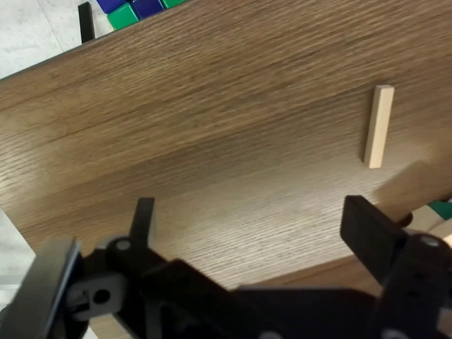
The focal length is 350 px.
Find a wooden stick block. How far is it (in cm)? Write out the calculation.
Location: (379, 126)
Edges: (371, 168), (385, 84)
Span in the image = sqrt((385 - 371)^2 + (168 - 84)^2) = 85 px
Actual span ≈ 7.1 cm
Distance from the camera = focal length * actual span / span in the image = 350 * 7.1 / 85 = 29.2 cm
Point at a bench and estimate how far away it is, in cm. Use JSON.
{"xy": [172, 117], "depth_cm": 28.6}
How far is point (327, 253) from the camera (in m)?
0.35
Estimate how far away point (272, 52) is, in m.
0.26
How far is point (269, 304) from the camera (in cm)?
8.9
